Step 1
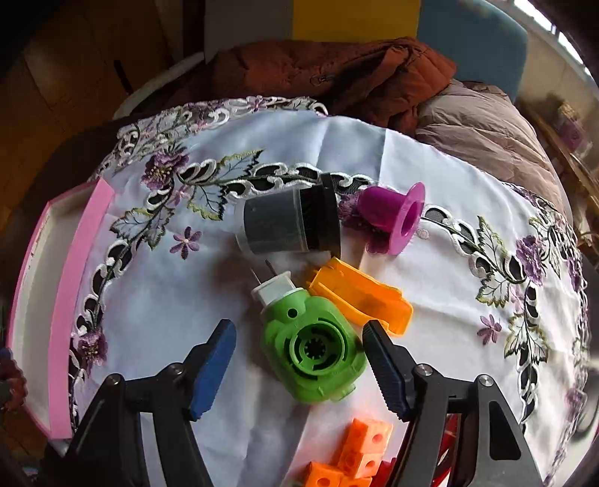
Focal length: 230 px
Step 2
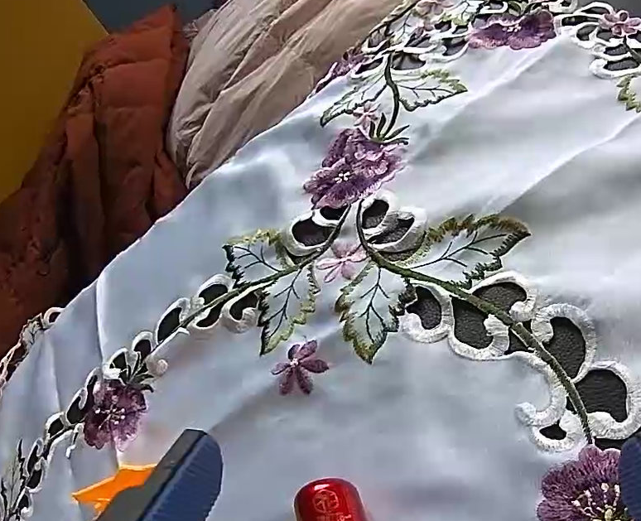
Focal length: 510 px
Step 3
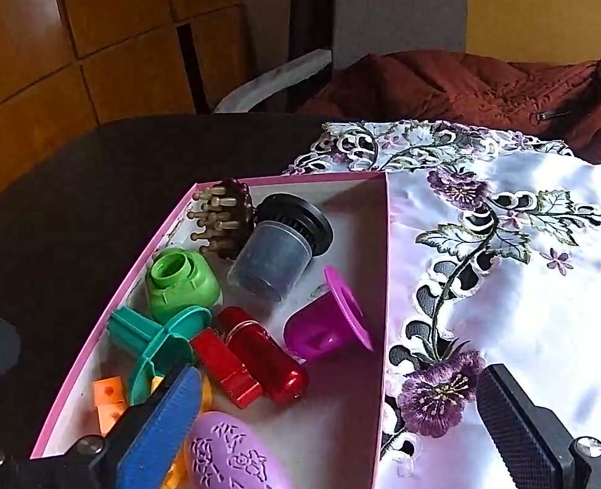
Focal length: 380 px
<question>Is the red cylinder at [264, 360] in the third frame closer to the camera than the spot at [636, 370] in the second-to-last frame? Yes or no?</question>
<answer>no</answer>
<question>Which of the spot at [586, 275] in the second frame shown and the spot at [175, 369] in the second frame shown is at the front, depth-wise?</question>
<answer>the spot at [586, 275] in the second frame shown</answer>
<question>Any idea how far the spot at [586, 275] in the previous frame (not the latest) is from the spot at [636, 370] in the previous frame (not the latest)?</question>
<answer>4.7 centimeters</answer>
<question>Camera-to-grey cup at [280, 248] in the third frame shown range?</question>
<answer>24.1 centimeters</answer>
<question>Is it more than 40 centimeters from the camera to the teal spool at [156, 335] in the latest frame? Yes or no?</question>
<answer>no</answer>
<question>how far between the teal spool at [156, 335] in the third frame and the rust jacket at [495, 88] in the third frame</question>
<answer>72.7 centimeters</answer>
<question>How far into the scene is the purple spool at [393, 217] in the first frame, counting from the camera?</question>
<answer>14.1 centimeters</answer>
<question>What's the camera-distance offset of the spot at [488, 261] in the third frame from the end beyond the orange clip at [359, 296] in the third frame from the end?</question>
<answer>2.6 centimeters</answer>
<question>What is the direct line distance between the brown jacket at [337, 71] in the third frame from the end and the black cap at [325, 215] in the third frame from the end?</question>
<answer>43.8 centimeters</answer>
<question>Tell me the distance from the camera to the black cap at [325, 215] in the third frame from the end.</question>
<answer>12.8 centimeters</answer>
